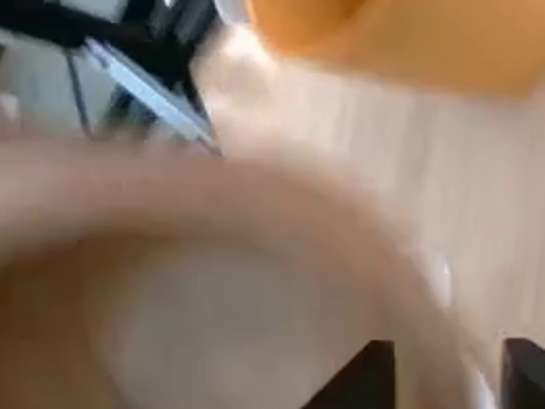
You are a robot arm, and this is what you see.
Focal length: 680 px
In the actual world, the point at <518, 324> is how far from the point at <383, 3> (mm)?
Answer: 137mm
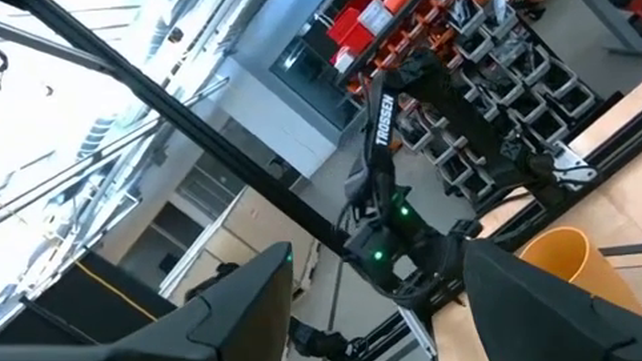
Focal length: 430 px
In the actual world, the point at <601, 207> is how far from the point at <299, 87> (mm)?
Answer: 4748mm
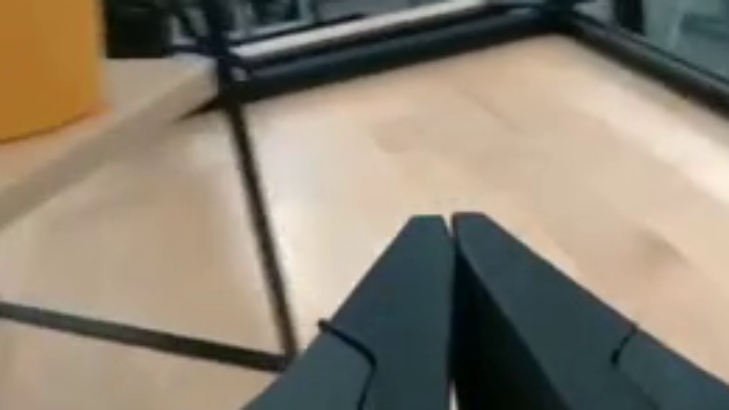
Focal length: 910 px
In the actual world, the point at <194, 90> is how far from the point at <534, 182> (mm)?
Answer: 264mm
